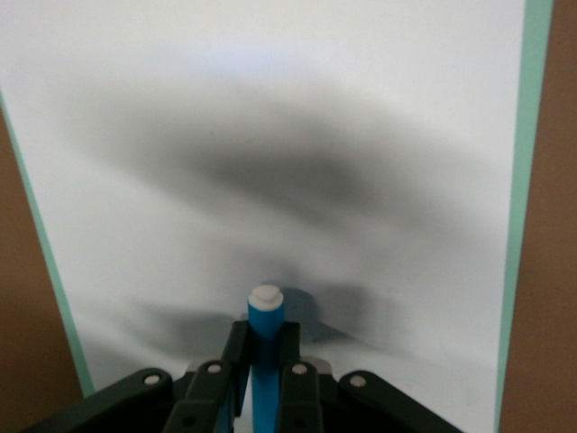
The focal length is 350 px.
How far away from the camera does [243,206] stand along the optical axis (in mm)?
156

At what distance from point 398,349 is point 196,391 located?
108mm

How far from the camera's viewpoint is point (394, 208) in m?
0.15

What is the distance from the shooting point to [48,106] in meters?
0.15

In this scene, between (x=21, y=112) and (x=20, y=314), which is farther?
(x=20, y=314)

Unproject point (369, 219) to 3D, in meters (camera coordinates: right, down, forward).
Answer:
(0.035, 0.001, 0.155)

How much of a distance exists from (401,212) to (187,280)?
10.5 cm

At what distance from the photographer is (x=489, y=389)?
0.18 metres

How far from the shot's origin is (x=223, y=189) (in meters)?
0.15

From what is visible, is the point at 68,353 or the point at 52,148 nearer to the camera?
the point at 52,148

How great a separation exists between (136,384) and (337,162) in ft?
0.36

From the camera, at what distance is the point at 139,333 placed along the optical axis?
176 mm

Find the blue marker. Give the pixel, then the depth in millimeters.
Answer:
(267, 329), 149 millimeters

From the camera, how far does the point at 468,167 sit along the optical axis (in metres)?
0.15

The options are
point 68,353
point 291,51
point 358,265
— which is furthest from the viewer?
point 68,353

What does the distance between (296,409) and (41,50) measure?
0.542 ft

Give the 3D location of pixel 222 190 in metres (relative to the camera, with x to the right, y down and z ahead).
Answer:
(-0.030, -0.012, 0.154)

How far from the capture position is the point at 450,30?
5.25 inches
